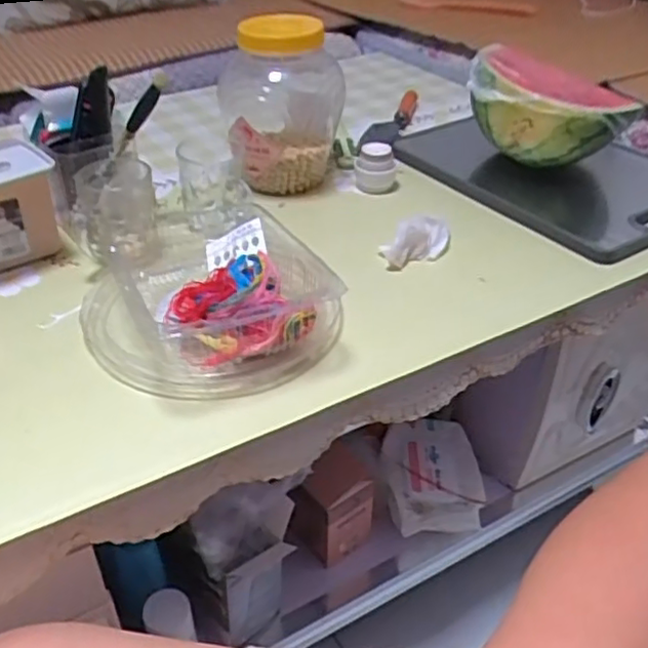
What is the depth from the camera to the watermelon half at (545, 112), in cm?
85.0
